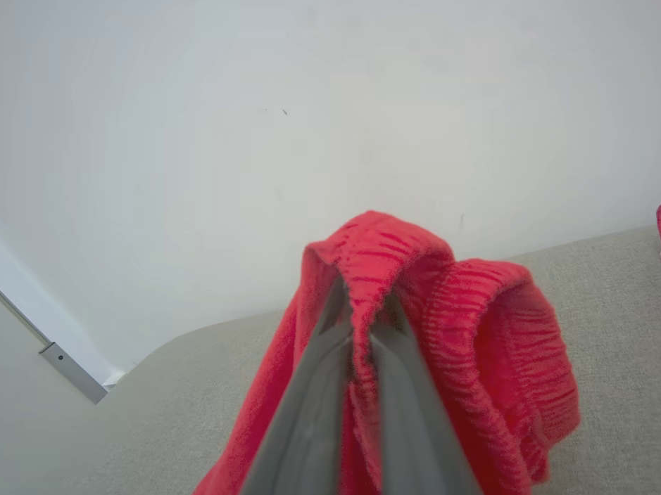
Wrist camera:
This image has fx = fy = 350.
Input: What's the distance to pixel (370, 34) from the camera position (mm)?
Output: 457 mm
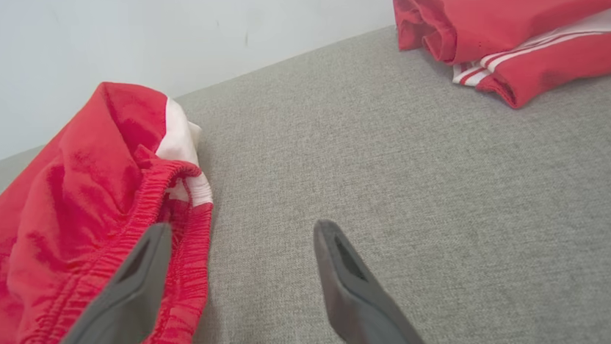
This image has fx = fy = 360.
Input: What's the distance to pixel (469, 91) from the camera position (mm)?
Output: 244 mm
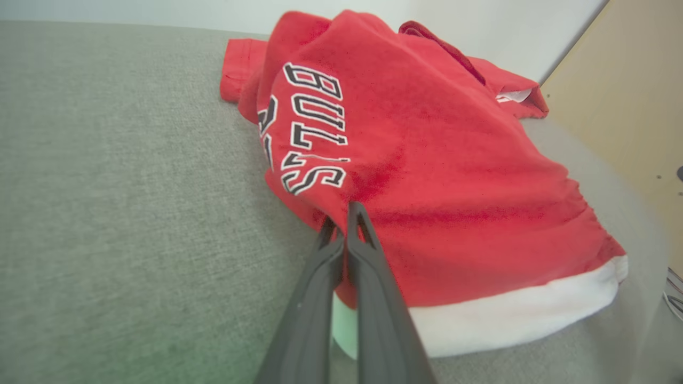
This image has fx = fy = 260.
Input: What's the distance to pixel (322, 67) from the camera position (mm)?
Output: 134 mm
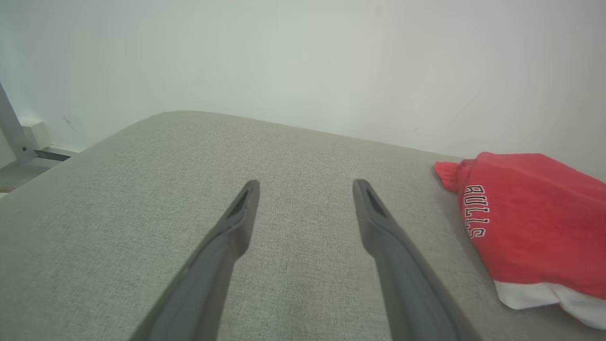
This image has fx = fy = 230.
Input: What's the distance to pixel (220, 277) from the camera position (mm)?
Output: 69 mm
